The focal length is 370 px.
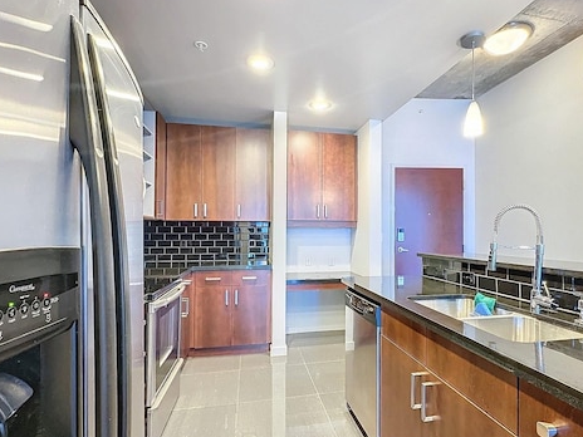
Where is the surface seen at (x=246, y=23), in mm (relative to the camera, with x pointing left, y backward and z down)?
(244, -2230, -1125)

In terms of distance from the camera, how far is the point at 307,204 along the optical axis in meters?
4.23

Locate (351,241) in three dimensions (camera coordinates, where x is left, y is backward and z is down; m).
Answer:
(-0.77, -4.59, 0.30)

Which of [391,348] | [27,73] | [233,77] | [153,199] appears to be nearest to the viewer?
[27,73]

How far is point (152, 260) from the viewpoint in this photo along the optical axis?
13.8 feet

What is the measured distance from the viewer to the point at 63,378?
25.7 inches

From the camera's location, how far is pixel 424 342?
145cm

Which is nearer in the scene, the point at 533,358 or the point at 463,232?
the point at 533,358

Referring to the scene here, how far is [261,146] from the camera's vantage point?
4.21 meters

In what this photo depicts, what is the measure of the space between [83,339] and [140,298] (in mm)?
607

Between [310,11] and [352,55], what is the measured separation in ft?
1.90

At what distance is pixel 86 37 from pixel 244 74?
2350mm

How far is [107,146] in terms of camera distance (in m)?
0.71

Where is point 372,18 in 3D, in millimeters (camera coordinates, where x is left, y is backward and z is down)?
(-467, -2102, -1124)

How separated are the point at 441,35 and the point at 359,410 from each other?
7.75ft

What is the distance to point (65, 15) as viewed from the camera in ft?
2.24

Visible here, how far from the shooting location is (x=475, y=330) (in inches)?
47.6

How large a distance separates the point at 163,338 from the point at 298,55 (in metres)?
2.12

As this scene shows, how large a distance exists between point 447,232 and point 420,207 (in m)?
0.50

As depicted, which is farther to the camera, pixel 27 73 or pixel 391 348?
pixel 391 348

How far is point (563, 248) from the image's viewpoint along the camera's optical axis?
3.41 m

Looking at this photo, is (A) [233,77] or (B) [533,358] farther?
(A) [233,77]

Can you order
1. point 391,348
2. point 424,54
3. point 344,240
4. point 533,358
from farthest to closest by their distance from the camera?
point 344,240 → point 424,54 → point 391,348 → point 533,358
